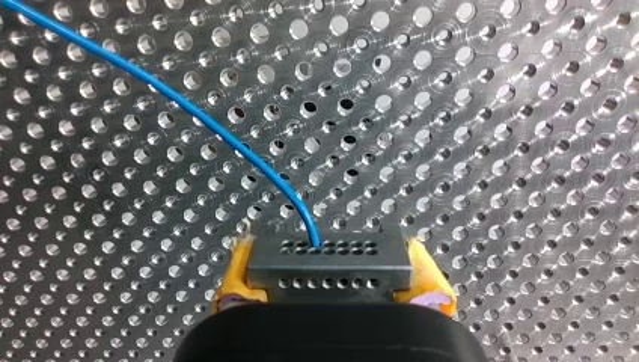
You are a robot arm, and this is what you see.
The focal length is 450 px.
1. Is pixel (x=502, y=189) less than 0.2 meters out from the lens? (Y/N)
N
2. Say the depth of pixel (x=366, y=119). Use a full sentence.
Measured from the camera, pixel (x=366, y=119) is 0.241 meters away.
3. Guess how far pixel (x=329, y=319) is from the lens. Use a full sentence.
From where the picture was taken, pixel (x=329, y=319) is about 0.080 meters away.
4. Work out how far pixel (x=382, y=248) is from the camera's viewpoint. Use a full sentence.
Pixel (x=382, y=248) sits 0.117 meters from the camera.
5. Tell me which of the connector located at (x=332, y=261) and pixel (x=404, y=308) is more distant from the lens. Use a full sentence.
Between pixel (x=404, y=308) and the connector located at (x=332, y=261), the one that lies farther from the camera is the connector located at (x=332, y=261).
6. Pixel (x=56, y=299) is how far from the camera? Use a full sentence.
Pixel (x=56, y=299) appears at a camera distance of 0.319 meters.
